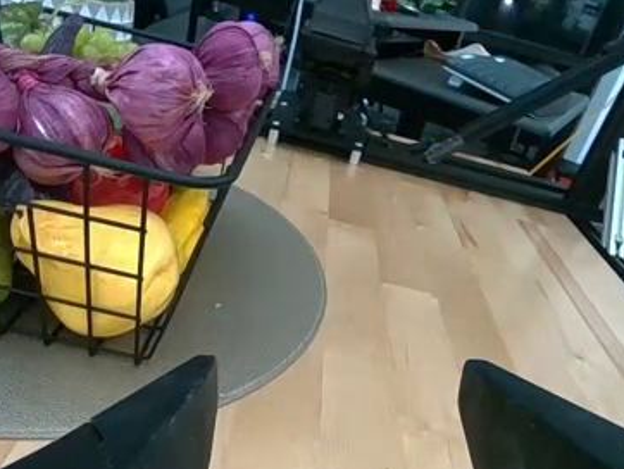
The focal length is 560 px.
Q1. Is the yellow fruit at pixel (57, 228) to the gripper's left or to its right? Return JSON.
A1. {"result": "left"}

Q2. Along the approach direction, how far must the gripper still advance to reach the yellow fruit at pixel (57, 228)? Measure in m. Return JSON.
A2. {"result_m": 0.18}

